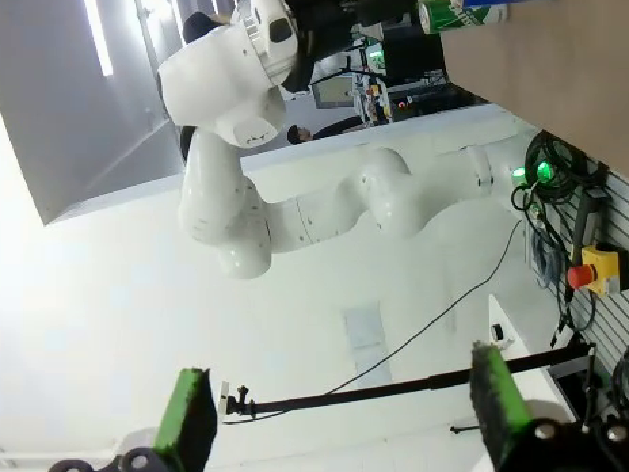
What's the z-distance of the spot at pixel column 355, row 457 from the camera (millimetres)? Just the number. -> 2725
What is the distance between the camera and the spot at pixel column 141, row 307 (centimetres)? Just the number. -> 224
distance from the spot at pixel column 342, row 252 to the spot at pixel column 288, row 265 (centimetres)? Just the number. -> 25
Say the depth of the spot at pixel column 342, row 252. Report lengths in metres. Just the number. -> 2.13
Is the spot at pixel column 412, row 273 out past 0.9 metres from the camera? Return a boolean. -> True
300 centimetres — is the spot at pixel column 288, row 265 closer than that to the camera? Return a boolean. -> True
